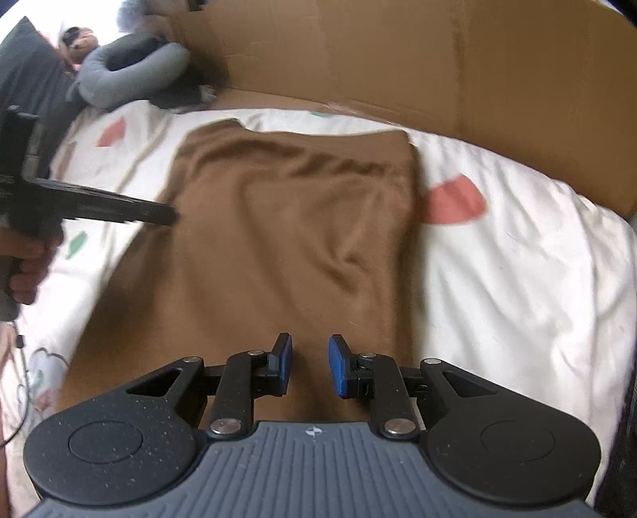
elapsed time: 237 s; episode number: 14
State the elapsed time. The elapsed time is 237 s.
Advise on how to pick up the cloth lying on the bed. Pinch an edge and lift gently.
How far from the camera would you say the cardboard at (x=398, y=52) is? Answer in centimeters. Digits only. 26.0
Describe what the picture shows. A black gripper faces a brown piece of fabric laid on a white patterned bedspread, with a hand holding a second black device at the left and a large cardboard panel behind.
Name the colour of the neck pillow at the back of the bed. Bluish grey
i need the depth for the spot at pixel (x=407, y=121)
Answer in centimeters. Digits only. 32.5
